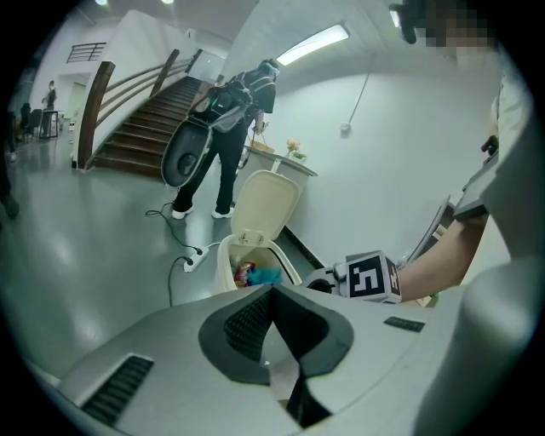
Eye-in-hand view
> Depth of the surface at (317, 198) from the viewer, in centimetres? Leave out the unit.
132.1
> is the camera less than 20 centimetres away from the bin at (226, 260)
No.
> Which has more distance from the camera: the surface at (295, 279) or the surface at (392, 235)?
surface at (392, 235)
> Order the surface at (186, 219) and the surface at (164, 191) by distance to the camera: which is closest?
surface at (186, 219)
